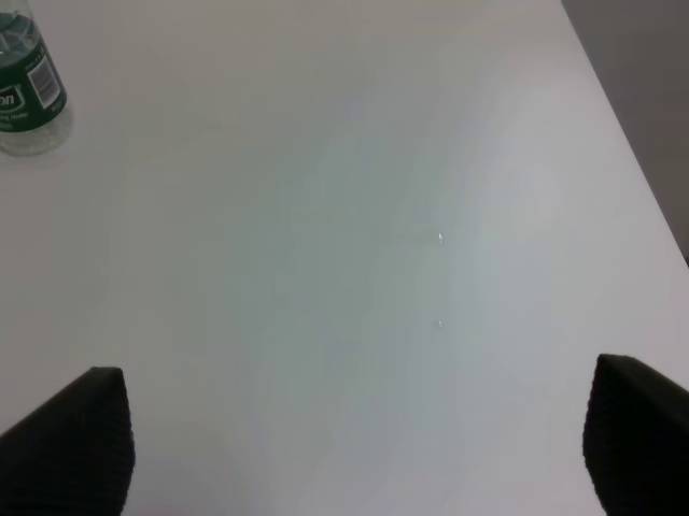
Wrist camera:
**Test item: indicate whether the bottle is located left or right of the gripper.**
Left, as far as I can tell.

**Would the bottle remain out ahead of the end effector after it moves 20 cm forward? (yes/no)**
yes

